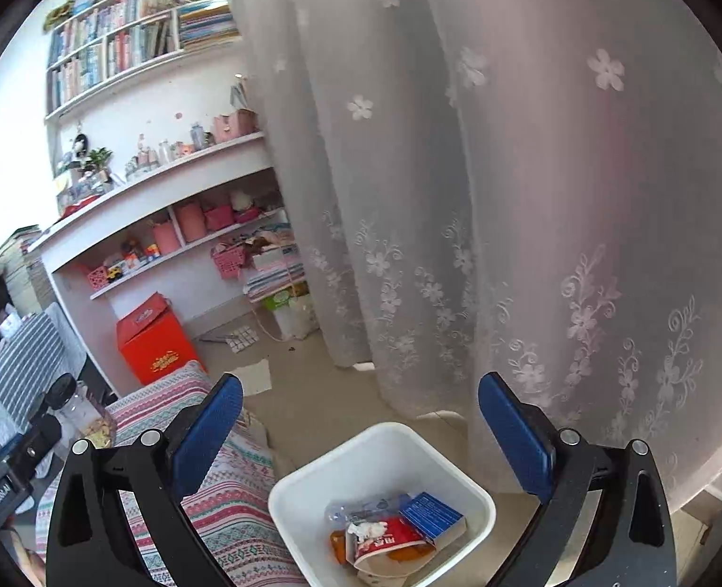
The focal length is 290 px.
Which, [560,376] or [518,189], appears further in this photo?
[560,376]

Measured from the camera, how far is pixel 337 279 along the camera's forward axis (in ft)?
2.368

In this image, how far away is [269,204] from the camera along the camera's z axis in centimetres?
110.1

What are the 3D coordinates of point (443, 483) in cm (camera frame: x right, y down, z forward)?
(11.1, 25.3, 31.9)

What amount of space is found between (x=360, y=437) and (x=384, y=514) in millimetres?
154

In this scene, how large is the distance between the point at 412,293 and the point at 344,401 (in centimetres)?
44.3

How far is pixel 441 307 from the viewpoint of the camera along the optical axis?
0.487m

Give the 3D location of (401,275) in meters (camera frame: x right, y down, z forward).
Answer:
(0.066, -0.029, 0.473)

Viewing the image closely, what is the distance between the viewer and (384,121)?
1.166ft

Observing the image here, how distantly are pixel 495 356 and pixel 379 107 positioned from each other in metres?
0.353

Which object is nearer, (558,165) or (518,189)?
(558,165)

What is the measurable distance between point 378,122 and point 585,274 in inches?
12.70

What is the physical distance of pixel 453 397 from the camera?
1.908ft

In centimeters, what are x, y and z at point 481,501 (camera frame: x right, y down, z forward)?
(13.6, 23.5, 24.7)

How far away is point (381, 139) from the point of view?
0.372 metres

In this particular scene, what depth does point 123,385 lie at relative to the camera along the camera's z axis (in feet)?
2.636

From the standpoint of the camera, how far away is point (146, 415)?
0.457 m

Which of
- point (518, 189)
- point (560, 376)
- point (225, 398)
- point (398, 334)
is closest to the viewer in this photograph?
point (225, 398)

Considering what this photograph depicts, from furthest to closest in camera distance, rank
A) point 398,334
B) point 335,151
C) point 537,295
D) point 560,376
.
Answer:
point 398,334 > point 335,151 > point 560,376 > point 537,295

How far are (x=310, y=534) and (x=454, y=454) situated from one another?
0.367 metres

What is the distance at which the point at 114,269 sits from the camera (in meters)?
0.849

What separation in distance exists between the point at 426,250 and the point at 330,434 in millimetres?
524
